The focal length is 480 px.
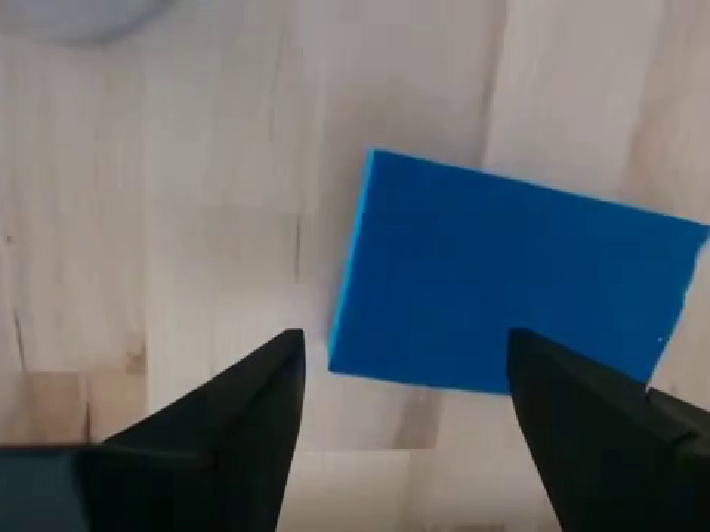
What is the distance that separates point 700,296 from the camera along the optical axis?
167 millimetres

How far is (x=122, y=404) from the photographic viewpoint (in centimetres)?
14.5

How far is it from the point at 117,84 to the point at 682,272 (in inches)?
6.69

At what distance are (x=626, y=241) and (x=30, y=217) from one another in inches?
6.56

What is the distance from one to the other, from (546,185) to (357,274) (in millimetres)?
66

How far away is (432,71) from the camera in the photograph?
0.434ft

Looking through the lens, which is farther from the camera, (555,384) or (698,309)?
(698,309)

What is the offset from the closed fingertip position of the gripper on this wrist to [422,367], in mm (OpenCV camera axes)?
(7, 10, 33)

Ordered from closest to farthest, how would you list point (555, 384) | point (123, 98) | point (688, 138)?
1. point (555, 384)
2. point (123, 98)
3. point (688, 138)

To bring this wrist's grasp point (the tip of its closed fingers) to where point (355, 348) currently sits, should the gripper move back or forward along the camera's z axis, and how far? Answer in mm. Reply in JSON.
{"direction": "forward", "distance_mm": 28}

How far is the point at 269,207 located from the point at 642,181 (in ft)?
0.387

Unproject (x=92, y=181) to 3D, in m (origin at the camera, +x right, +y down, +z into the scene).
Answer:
(-0.069, -0.022, 0.127)

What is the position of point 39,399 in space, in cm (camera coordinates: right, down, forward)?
(-9.2, 3.9, 14.0)

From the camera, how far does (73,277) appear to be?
0.133 m

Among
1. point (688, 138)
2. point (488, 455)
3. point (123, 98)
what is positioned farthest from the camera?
point (488, 455)

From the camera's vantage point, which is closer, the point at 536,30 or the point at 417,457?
the point at 536,30

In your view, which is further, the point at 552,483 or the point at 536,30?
the point at 536,30

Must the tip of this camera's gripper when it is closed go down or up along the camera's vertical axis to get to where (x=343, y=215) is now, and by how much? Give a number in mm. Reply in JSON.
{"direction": "up", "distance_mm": 35}

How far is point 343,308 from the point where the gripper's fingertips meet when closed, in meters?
0.030

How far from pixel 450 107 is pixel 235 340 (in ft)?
0.305

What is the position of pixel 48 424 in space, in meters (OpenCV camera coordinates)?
(-0.091, 0.047, 0.143)

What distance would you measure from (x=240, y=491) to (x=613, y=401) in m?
0.055

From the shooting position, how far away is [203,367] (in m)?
0.146

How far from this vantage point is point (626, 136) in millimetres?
146

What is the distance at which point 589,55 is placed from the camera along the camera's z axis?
0.137 meters

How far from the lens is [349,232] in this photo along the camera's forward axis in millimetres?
141

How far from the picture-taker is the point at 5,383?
13.7 centimetres
